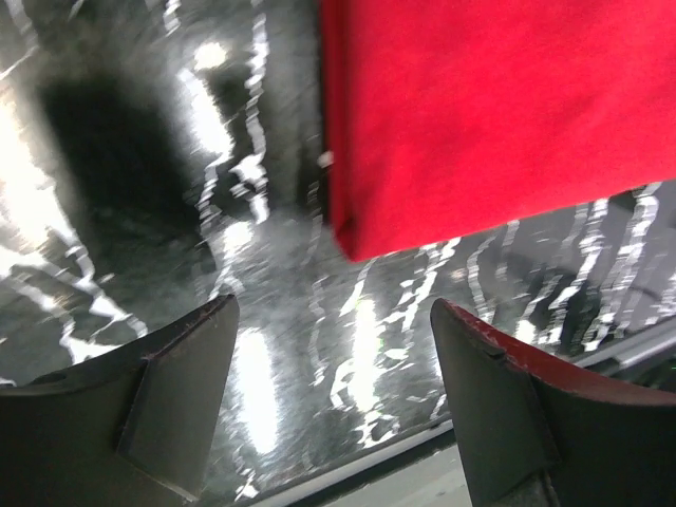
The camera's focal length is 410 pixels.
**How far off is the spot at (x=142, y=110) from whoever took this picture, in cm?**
12.5cm, roughly.

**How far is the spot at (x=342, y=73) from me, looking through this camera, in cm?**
Estimated at 13.6cm.

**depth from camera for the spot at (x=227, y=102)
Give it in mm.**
Roughly 135mm.

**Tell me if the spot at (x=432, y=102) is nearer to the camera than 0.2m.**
yes

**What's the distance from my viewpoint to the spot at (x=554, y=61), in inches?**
6.3in, roughly.

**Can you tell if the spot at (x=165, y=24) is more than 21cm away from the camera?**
no

